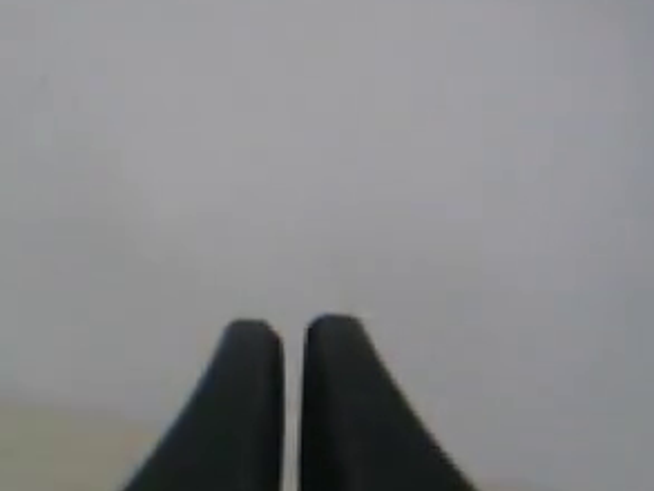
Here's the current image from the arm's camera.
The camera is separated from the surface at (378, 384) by 10 cm.
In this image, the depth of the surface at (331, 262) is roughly 75 cm.
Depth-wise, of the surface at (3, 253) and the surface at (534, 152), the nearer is the surface at (534, 152).
